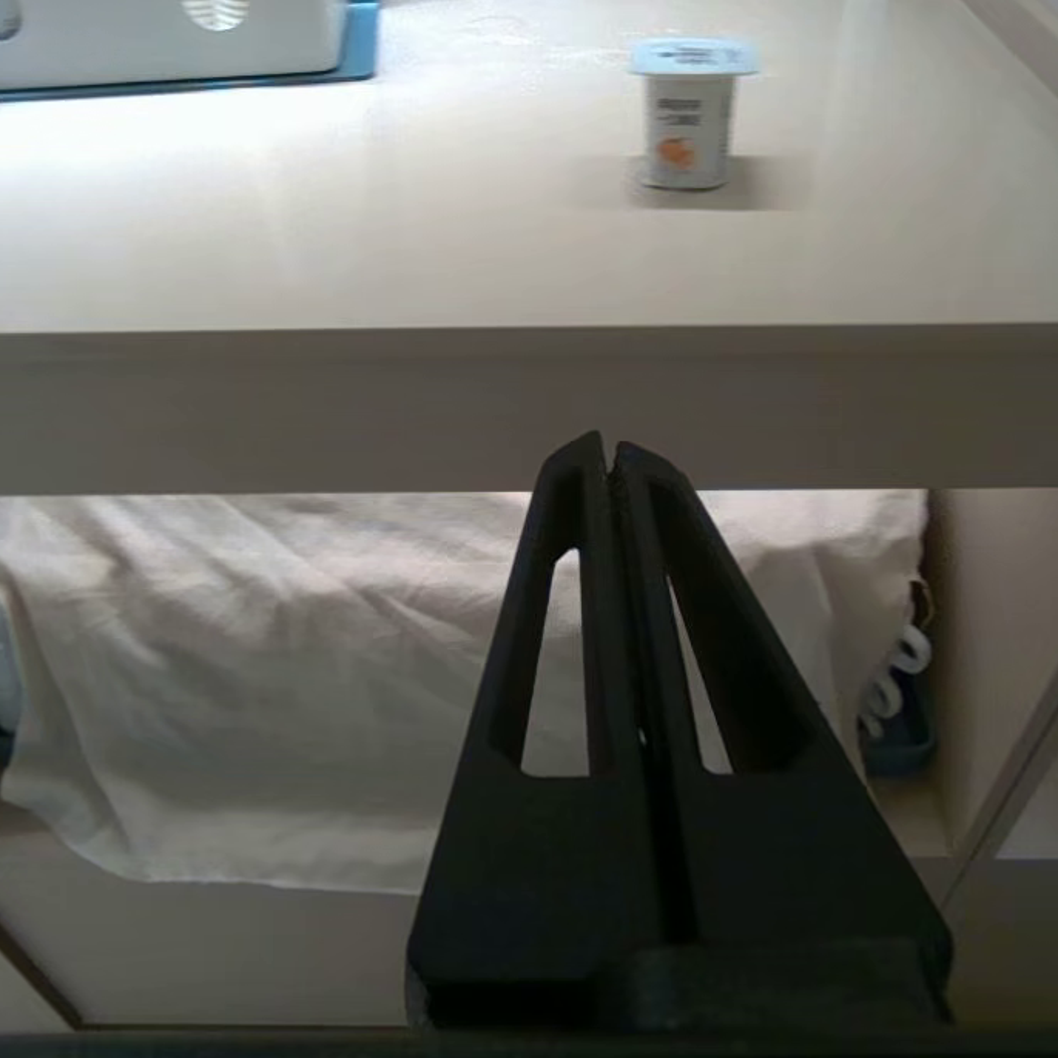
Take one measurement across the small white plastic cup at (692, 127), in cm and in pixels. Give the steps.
True size ≈ 7.3 cm
Edge pixels: (691, 189), (695, 40)
Size in the image = √((695 - 691)² + (189 - 40)²) = 149 px
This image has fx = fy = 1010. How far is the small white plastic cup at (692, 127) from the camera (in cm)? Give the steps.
Distance from the camera = focal length × true size / size in the image = 1010 × 7.3 / 149 = 49.5 cm
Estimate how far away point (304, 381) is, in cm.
45.6
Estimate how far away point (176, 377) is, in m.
0.455
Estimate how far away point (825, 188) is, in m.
0.523
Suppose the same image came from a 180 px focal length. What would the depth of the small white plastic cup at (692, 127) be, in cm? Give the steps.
Distance from the camera = focal length × true size / size in the image = 180 × 7.3 / 149 = 8.8 cm
